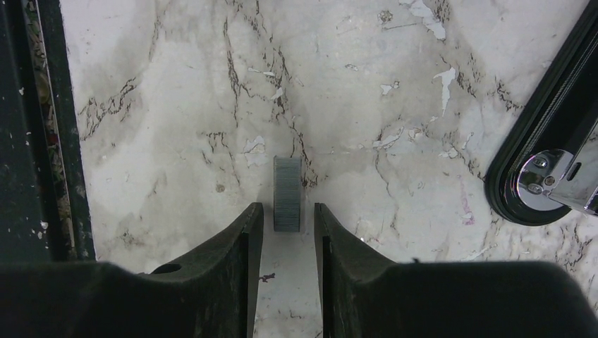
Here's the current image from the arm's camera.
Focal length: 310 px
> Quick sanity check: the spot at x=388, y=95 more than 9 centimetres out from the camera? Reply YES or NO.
YES
